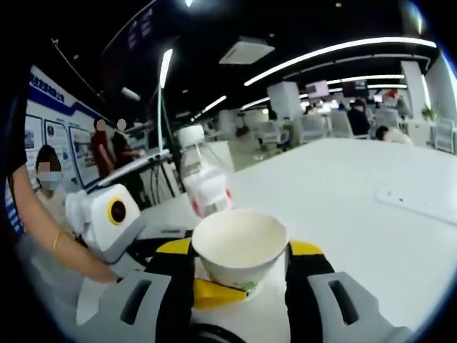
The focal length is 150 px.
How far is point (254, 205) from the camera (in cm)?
31.0
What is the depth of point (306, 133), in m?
2.445
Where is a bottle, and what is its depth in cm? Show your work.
Position in the image: (203, 178)
Edges: (181, 176), (219, 164)
Size in the image = sqrt((219 - 181)^2 + (176 - 164)^2) = 40 px
Real size: about 5.1 cm
Distance = focal length * real size / size in the image = 150 * 5.1 / 40 = 19.1 cm
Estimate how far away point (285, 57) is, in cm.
310.3
